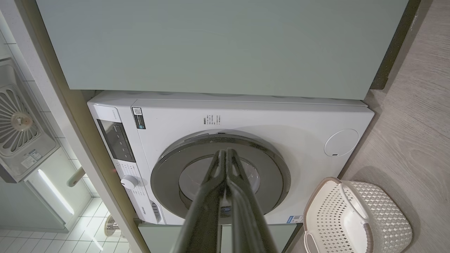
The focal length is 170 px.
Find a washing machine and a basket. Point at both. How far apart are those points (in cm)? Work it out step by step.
Washing machine: pixel (267, 116), depth ≈ 47.4 cm
Basket: pixel (383, 218), depth ≈ 38.8 cm
Offset across the image ≈ 35.6 cm
Depth offset = 47.4 - 38.8 = 8.6 cm
Distance = √(offset across the image² + depth offset²) = √(35.6² + 8.6²) = 36.6 cm
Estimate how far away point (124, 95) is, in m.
0.49
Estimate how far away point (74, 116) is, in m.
0.46
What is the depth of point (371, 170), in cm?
52.9
